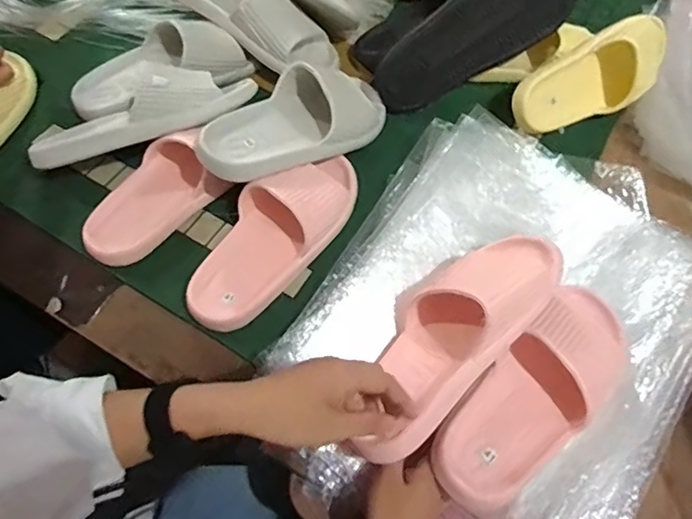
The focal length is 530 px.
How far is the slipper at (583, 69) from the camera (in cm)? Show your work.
Edge pixels: (516, 127), (666, 35)
Actual span across the line of sight ≈ 23.5 cm
Span in the image = √((666 − 516)² + (127 − 35)²) = 176 px
Depth = focal length × actual span / span in the image = 530 × 23.5 / 176 = 70.8 cm
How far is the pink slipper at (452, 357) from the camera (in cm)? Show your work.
Edge pixels: (542, 239), (355, 448)
Actual span across the line of sight ≈ 25.5 cm
Span in the image = √((542 − 355)² + (448 − 239)²) = 280 px
Depth = focal length × actual span / span in the image = 530 × 25.5 / 280 = 48.3 cm
